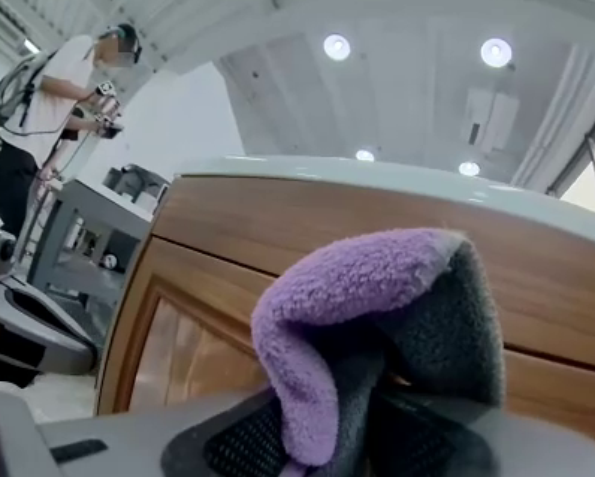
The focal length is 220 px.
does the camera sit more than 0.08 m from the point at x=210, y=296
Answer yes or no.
yes
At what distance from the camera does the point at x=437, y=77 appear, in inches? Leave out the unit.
123.7
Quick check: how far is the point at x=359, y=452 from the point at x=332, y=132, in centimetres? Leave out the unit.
623.7
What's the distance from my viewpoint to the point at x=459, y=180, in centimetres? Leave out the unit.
11.7
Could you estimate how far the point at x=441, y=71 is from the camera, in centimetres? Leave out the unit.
299.8
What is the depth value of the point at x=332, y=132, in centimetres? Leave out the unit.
556.6
